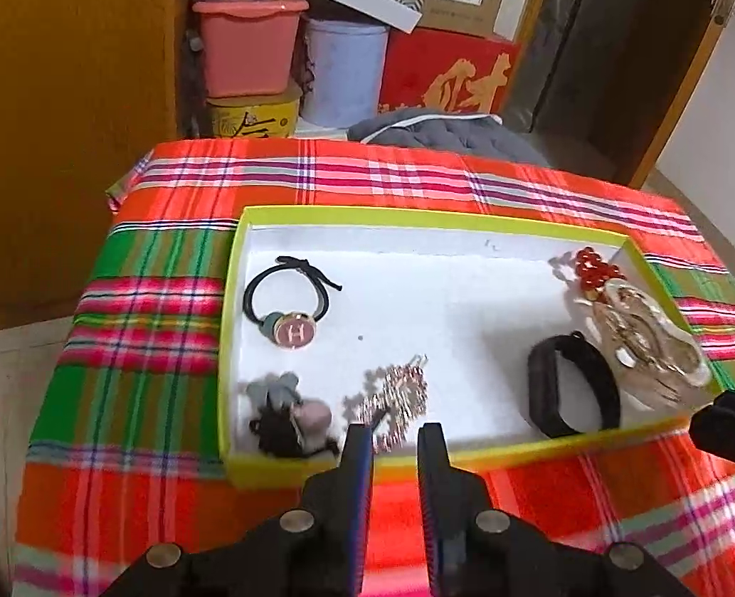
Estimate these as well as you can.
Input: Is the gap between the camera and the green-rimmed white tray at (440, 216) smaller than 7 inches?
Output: nope
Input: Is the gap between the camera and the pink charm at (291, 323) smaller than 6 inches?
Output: nope
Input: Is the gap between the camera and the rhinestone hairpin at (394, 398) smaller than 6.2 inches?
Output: nope
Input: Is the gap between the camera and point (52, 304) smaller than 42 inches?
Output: yep
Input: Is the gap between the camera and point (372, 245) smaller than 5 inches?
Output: nope
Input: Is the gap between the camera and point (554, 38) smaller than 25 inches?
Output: nope
